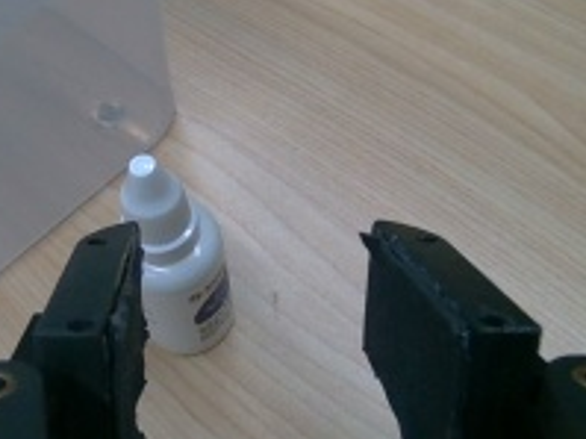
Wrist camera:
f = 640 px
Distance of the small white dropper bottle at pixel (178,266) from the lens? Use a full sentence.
Relative to the camera, the small white dropper bottle at pixel (178,266) sits at a depth of 16.5 centimeters.
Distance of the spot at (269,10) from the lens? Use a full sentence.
Relative to the camera, the spot at (269,10) sits at a depth of 29.6 centimeters.
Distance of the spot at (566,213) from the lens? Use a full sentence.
Relative to the camera, the spot at (566,213) sits at a depth of 24.0 centimeters.
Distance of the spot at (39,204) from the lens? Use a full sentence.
Relative to the camera, the spot at (39,204) sits at a depth of 21.5 centimeters.
